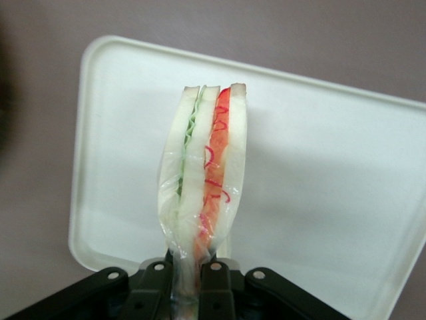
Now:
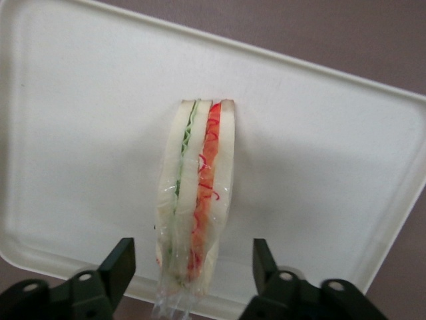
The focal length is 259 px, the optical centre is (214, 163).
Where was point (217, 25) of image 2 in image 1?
[261, 59]
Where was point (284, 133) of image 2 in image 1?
[320, 145]
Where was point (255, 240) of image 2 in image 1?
on the gripper
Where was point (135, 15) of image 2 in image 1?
[192, 55]
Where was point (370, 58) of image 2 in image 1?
[394, 78]
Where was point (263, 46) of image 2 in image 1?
[300, 73]
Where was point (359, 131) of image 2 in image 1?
[388, 140]
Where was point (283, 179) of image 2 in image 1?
[321, 186]
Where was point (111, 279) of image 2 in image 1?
on the gripper
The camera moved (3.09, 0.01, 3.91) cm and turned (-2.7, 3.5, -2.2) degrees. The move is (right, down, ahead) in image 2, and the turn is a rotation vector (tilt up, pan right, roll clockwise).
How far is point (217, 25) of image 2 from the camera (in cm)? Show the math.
Match in image 1: (261, 59)
Lens distortion: small
Corrected for the turn = (261, 59) rotated by (2.7, -3.5, 2.2) degrees = (250, 47)
Shift in x = 250 - 217 = 33 px
Pixels from centre = 250 - 214 = 36 px
Depth = (focal length * move right - pixels from centre * move ahead) / shift = (259 * 3.09 - 36 * 3.91) / 33 = (800.31 - 140.76) / 33 = 659.55 / 33 = 20.0 cm
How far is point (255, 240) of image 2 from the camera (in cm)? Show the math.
Match in image 1: it moves with the camera, so can't triangulate
Estimated depth ≈ 14.7 cm
